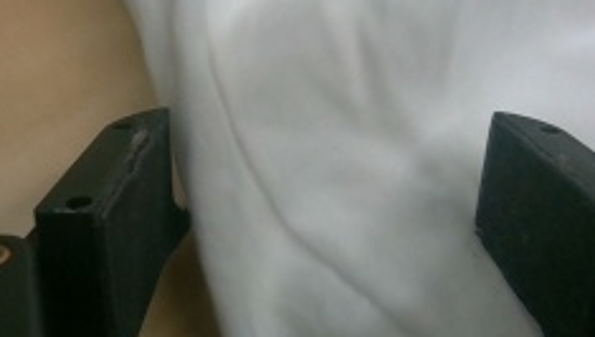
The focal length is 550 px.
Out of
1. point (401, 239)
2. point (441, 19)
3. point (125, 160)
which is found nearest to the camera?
point (125, 160)

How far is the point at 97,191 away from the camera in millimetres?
71

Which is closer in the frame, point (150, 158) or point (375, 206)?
point (150, 158)

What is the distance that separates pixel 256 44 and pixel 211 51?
0.035 feet

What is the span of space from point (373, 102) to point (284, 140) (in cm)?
2.2

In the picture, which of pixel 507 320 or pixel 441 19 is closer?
pixel 507 320

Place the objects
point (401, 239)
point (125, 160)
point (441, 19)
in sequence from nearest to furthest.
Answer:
point (125, 160), point (401, 239), point (441, 19)

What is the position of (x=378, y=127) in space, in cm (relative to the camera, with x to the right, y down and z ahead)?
(1.7, -0.9, 11.6)

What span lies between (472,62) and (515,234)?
2.02 inches

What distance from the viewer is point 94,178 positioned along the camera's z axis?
0.074 m

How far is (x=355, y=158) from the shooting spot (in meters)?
0.111

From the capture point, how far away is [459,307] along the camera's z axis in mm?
97

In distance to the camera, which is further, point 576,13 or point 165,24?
point 576,13

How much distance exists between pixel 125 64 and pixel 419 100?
0.216ft

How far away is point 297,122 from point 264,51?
1.8cm

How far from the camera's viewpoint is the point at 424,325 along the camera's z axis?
9.4 cm

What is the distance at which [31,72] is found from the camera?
0.403ft

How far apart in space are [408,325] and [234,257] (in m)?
0.031

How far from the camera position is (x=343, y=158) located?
111 millimetres

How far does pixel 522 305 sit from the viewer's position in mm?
99

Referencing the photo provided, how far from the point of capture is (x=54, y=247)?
6.8 cm

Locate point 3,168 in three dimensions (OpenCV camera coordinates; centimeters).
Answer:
(-6.2, 0.0, 11.4)

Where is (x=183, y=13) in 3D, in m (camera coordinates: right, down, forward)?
(-0.023, -0.032, 0.110)
